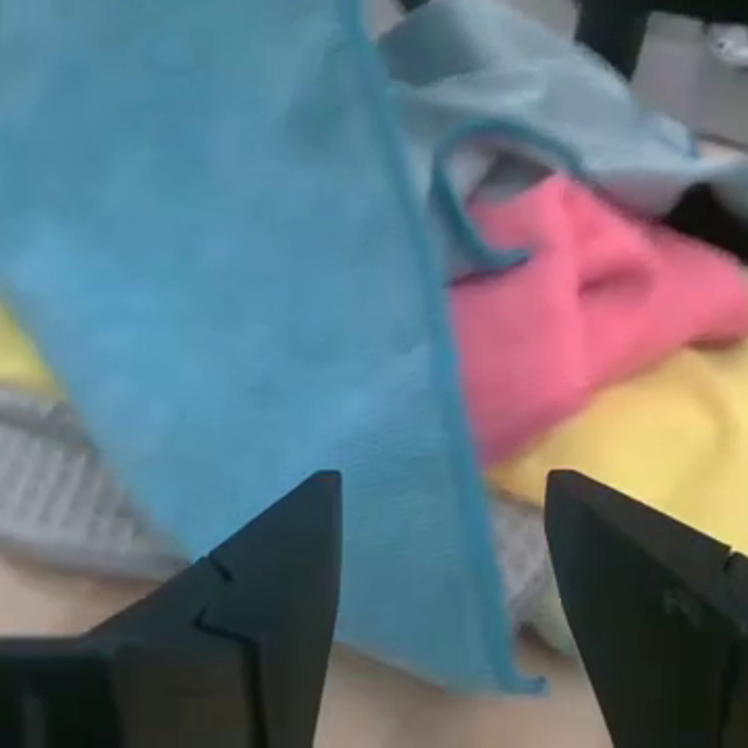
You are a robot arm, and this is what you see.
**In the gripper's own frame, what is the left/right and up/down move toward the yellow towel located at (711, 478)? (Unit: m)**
right by 0.084, then down by 0.038

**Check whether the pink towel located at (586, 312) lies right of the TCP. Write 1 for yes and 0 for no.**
1

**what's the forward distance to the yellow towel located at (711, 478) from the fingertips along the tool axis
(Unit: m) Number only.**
0.073

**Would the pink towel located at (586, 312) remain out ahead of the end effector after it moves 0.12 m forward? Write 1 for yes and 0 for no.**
0

